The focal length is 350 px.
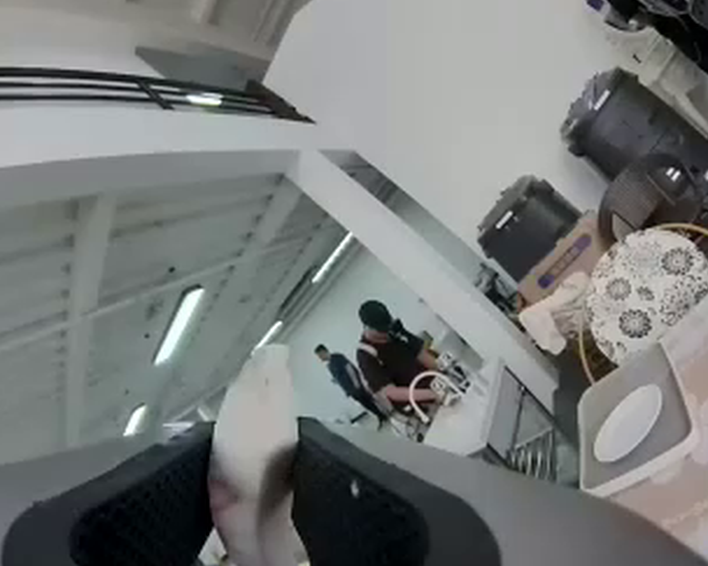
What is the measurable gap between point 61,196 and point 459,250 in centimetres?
471.6

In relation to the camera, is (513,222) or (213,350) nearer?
(513,222)

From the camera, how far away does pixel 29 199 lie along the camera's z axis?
0.91 m

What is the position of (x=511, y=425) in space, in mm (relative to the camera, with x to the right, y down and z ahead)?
(768, 670, 1663)

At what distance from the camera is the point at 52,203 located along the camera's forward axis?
125.3cm

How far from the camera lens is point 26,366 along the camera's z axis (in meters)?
1.79

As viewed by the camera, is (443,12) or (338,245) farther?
(338,245)

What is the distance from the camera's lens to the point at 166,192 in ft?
6.33

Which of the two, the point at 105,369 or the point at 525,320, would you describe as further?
the point at 105,369

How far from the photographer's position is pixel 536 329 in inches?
54.63

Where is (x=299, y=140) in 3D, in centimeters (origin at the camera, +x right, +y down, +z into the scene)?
(-37.6, -107.0, 249.8)

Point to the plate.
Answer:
(625, 418)

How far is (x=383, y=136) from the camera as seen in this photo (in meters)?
3.00

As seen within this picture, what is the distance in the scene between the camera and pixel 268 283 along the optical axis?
4.73 m

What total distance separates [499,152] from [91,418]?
4.86 meters

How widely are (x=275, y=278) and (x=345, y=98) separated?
8.723 feet

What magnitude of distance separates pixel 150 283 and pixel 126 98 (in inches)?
55.71

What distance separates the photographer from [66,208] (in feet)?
4.39
